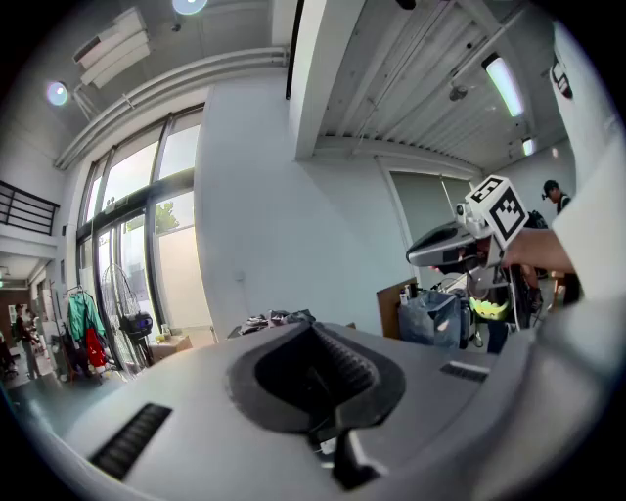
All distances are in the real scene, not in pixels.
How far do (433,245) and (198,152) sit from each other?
2289 millimetres

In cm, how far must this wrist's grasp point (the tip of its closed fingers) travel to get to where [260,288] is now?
133.9

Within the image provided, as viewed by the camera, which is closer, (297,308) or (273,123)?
(297,308)

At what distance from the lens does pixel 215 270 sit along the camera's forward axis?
1.265 m

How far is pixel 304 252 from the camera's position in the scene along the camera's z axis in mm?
1419

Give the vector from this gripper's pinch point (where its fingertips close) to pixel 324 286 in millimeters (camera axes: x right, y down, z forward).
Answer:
(110, 298, 1302)

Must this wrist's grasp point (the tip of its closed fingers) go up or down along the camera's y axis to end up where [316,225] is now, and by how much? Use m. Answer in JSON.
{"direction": "up", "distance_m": 0.303}

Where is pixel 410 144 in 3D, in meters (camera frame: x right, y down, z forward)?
(1.545, -1.671, 1.773)

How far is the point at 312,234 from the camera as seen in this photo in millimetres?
1451

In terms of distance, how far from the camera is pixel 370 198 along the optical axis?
63.83 inches

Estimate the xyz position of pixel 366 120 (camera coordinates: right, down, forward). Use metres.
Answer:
(0.629, -1.507, 1.332)

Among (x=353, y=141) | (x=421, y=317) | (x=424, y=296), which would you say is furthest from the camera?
(x=353, y=141)

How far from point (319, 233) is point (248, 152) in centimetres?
124.3

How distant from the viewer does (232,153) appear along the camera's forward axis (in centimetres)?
140.2

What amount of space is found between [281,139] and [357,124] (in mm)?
938

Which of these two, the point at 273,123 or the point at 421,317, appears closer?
the point at 421,317

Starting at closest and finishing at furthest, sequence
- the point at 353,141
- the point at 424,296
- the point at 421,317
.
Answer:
the point at 421,317
the point at 424,296
the point at 353,141

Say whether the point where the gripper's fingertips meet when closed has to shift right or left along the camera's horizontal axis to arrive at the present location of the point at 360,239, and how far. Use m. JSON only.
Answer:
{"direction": "right", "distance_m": 0.509}

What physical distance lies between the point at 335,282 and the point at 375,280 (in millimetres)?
459

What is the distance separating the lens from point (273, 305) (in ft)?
4.328

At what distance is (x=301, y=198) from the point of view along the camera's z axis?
1.475 m

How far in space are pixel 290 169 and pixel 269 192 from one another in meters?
0.358

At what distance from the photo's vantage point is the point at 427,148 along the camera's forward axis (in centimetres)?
185.3

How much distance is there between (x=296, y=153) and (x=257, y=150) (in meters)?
0.469

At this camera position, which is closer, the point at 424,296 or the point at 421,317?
the point at 421,317

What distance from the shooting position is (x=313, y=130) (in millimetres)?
1165

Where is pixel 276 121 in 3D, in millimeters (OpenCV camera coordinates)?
(-460, -1659, 1520)
